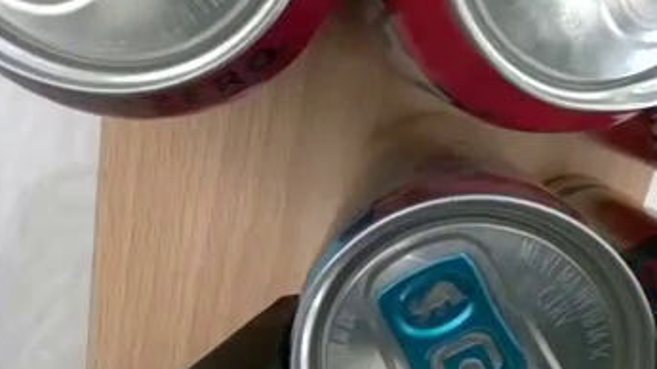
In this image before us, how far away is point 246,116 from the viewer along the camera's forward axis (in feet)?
0.700

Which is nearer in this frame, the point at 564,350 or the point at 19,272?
the point at 564,350

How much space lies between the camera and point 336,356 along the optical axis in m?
0.092

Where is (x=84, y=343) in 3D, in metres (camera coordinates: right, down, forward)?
(-0.105, 0.069, 0.276)

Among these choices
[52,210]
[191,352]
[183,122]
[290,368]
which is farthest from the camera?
[52,210]

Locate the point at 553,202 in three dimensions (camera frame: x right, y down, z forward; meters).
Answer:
(0.034, 0.003, 0.090)

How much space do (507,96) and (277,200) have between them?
13.4 cm

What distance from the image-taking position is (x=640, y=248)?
6.21 inches

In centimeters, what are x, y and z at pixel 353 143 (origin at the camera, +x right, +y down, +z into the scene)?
(0.9, -1.4, 21.8)

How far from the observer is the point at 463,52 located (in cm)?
9.4

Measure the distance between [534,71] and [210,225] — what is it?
152mm

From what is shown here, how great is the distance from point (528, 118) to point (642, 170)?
155mm

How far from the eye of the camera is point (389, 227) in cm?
8.9

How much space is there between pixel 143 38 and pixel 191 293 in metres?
0.158

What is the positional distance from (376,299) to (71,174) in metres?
0.200

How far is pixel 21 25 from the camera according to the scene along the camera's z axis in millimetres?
82

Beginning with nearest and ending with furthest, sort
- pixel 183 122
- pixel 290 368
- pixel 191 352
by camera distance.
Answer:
pixel 290 368 < pixel 183 122 < pixel 191 352

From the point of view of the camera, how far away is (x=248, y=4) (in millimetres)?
84

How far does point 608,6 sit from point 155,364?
20.1cm

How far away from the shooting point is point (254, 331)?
0.089 meters

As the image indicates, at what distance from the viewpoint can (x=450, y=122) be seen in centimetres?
22.1

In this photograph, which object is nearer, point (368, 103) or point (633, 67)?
point (633, 67)

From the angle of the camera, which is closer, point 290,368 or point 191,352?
point 290,368
